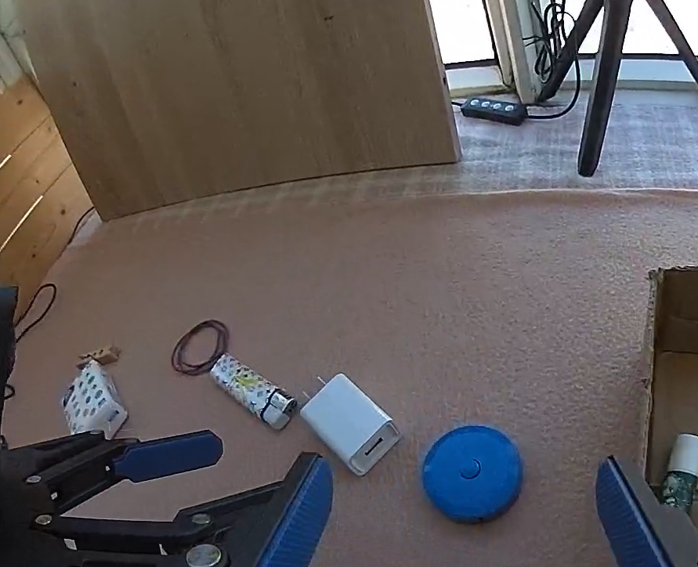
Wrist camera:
camera-nearest of the spot at [330, 267] and the spot at [150, 469] - The spot at [150, 469].
the spot at [589, 212]–the spot at [150, 469] distance - 12.6 inches.
the spot at [182, 373] observed depth - 14.5 inches.
additional distance the spot at [423, 155] beyond the spot at [525, 229] - 3.8 inches.
distance camera to the spot at [518, 271] - 11.9 inches.
Euclidean distance the spot at [518, 271] to the spot at [330, 267] - 5.8 inches.
